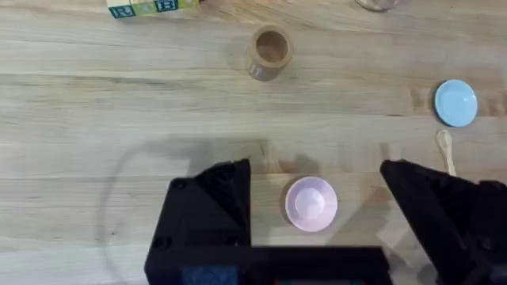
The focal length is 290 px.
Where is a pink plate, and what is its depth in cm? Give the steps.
Location: (311, 203)
Edge pixels: (307, 176), (313, 232)
Apparent size = √((313 - 307)² + (232 - 176)²) = 56 px
True size ≈ 8.0 cm
Depth = focal length · true size / apparent size = 290 · 8.0 / 56 = 41.4 cm
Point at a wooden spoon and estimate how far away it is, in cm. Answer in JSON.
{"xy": [446, 149], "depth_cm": 47.5}
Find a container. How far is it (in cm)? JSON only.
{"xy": [270, 48], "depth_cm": 41.7}
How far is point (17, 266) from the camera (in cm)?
36.3
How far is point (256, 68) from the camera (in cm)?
39.9
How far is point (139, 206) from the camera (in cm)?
39.3
